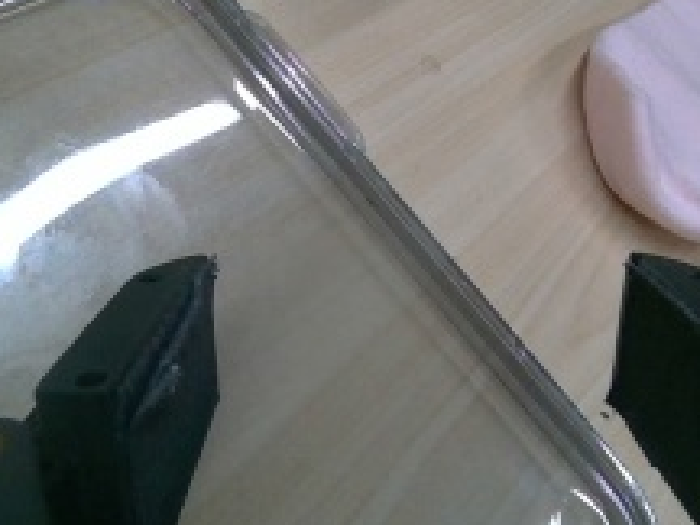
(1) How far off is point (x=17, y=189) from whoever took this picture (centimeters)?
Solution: 12.9 centimeters.
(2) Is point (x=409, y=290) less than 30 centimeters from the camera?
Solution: Yes.
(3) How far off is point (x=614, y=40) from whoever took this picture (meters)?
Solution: 0.222 meters.
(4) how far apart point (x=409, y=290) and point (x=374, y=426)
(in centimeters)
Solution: 3.3 centimeters.
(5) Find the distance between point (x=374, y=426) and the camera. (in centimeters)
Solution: 14.5 centimeters.
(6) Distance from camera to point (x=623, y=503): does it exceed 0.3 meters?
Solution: No.
